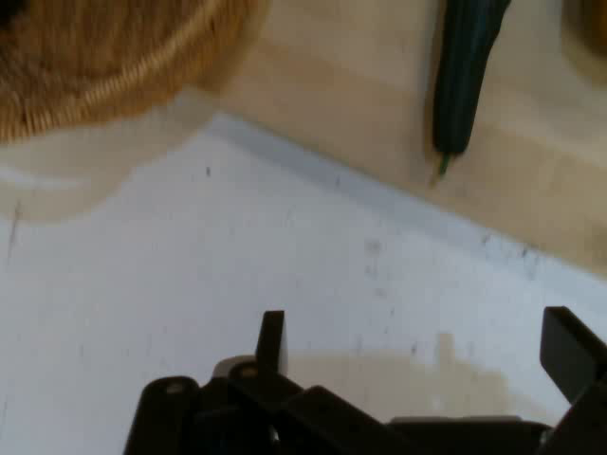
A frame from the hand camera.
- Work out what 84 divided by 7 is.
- 12
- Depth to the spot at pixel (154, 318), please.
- 0.335m
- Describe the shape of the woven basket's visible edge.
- Curved and rounded
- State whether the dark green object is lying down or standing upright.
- The dark green object is lying down.
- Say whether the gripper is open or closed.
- The gripper is open, with its fingers spread apart.
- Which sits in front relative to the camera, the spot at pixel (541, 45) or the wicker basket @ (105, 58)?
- the spot at pixel (541, 45)
